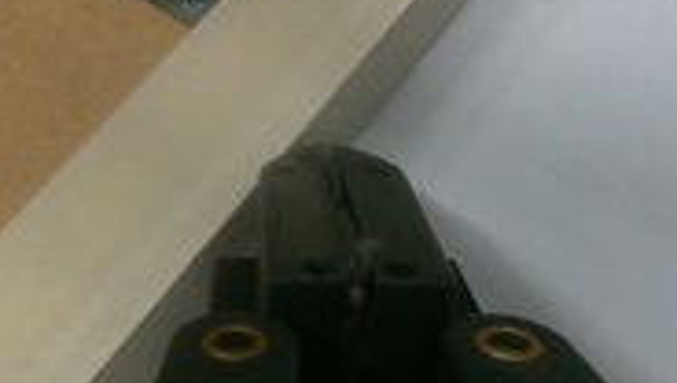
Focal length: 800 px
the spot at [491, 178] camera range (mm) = 120
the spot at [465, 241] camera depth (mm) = 116
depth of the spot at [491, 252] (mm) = 115
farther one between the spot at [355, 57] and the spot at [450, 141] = spot at [450, 141]
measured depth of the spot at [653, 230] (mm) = 116
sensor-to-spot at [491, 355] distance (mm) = 71
